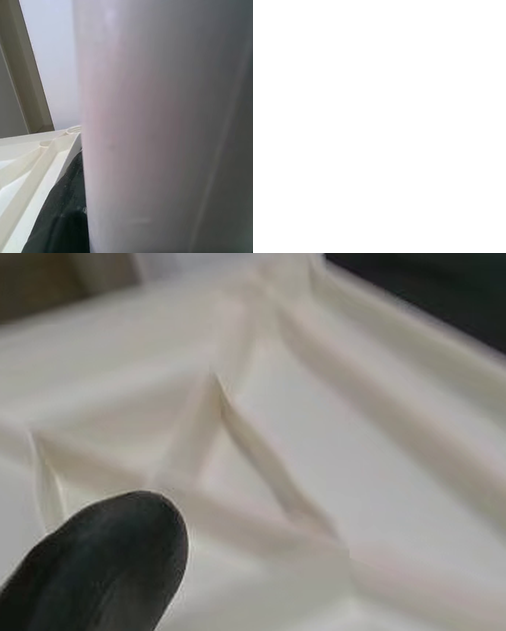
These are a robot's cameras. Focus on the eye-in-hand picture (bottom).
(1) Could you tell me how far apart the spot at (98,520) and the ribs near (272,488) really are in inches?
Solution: 7.4
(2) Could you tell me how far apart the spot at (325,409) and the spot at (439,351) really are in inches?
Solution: 2.9
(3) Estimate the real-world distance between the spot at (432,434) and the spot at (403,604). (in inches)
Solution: 4.1
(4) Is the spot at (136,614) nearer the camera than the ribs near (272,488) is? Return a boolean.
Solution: true
